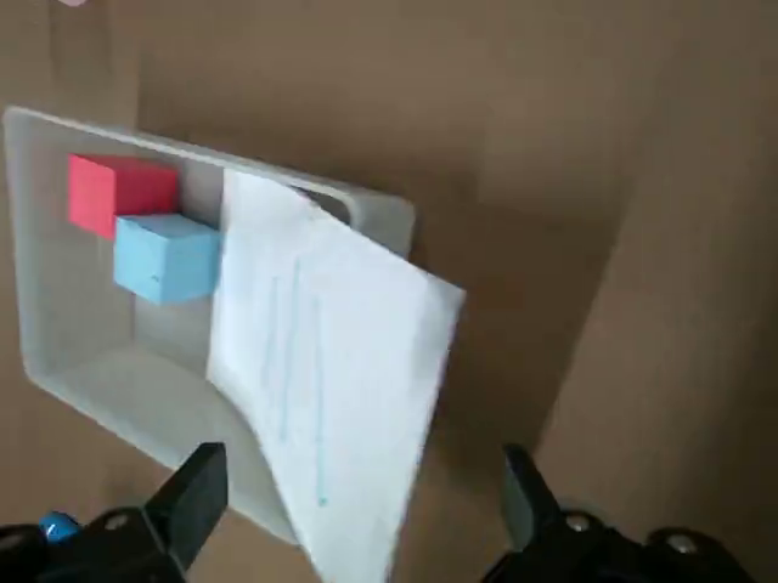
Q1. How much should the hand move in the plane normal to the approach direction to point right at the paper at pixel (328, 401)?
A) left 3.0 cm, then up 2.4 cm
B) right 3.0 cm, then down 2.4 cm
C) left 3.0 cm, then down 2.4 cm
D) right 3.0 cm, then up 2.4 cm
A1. C)

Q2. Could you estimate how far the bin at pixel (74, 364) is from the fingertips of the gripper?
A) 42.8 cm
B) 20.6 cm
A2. A)

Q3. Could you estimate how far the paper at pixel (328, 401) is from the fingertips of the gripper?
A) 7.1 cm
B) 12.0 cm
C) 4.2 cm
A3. B)

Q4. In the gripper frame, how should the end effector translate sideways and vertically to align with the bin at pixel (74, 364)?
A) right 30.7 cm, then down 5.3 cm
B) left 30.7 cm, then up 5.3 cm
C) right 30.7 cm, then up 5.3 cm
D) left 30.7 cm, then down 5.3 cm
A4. D)

